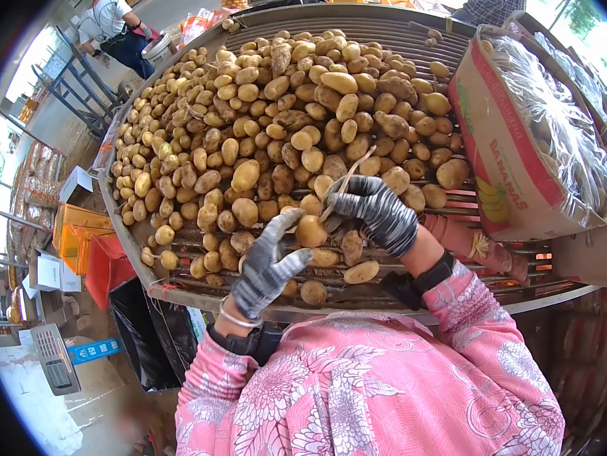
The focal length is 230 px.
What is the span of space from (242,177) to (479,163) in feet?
1.590

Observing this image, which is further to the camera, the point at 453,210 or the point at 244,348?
the point at 453,210

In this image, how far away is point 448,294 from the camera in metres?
0.251

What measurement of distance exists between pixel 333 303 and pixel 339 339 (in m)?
0.208

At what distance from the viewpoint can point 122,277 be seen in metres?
0.757

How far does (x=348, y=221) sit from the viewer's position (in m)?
0.317

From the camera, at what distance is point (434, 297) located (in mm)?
267

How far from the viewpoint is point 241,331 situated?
0.265 m

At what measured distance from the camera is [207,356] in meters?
0.249

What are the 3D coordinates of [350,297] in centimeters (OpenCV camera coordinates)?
(9.3, 13.9, 44.6)

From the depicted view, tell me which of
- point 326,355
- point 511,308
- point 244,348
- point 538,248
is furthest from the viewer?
point 538,248

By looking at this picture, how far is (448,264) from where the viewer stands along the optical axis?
253mm

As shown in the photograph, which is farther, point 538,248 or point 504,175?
point 538,248

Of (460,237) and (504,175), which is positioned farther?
(460,237)

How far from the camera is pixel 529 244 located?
39.4cm

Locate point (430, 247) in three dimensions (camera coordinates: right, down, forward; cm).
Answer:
(15.7, 2.4, 25.6)

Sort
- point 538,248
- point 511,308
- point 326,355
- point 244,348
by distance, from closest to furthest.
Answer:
point 326,355
point 244,348
point 511,308
point 538,248

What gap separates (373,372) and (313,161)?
1.191ft

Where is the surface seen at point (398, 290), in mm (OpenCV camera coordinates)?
(130, 87, 295)

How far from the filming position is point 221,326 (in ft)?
0.859

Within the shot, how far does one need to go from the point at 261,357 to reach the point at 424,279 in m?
0.248

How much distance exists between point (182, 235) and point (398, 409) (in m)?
0.578

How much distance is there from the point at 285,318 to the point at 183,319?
48.7 centimetres
